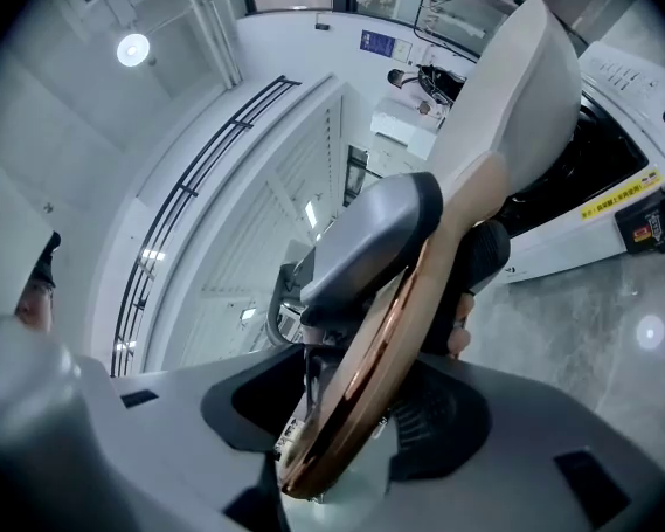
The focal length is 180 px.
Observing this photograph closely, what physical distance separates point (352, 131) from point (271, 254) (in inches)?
108.08

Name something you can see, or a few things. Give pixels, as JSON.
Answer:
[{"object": "yellow label", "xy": [617, 197]}]

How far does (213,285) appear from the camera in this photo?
214.8cm

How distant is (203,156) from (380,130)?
243.9 centimetres

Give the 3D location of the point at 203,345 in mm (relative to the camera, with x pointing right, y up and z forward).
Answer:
(-2126, -1303, 2444)

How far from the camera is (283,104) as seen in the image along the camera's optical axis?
1.61 meters

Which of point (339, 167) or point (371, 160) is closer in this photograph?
point (371, 160)

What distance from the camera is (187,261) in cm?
152.4

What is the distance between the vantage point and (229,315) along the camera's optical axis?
2.90m

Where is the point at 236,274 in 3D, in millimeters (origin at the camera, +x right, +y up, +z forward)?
(-1486, -129, 2578)

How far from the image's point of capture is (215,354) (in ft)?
9.62

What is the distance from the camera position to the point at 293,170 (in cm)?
258.8

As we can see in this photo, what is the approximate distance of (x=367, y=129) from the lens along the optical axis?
8.072 feet

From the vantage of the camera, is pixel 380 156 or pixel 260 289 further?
pixel 260 289

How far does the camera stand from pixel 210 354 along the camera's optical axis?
2.77 m

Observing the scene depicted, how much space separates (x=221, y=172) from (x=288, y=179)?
1.24 m

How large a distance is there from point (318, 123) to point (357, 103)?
0.68 metres

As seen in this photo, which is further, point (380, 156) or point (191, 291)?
point (380, 156)
